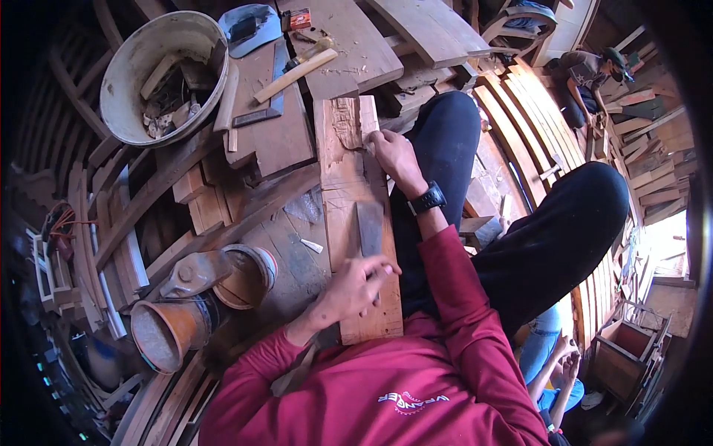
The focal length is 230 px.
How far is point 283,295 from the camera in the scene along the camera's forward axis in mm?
1081

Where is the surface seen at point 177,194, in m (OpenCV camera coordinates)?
(-0.513, -0.098, 0.518)

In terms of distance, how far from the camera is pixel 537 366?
0.435 meters

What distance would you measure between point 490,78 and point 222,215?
1467 millimetres

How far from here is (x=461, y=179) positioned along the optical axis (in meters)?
0.378

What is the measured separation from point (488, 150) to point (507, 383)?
1222mm

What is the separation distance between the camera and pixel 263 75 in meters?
0.411

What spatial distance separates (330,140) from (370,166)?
0.089 metres

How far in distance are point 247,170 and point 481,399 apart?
70.8 cm

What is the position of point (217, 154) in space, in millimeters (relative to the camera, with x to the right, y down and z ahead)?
(-362, -194, 507)

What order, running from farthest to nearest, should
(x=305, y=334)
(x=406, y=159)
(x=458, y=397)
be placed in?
(x=406, y=159) → (x=305, y=334) → (x=458, y=397)

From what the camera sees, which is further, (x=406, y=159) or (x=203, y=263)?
(x=203, y=263)

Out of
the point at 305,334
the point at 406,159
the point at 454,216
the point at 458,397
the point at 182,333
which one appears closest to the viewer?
the point at 458,397

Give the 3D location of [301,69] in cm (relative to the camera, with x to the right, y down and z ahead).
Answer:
(-11.2, -34.0, 39.5)

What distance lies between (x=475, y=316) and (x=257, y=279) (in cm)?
78.0

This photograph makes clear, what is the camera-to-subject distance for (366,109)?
15.43 inches

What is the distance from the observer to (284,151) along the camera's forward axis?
405 mm

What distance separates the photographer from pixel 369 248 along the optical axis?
0.366m

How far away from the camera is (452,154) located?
1.201 feet

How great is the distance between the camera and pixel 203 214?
57.2 cm

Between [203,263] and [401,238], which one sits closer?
[401,238]

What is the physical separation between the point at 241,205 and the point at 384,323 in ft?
1.587

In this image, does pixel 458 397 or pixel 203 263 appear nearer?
pixel 458 397
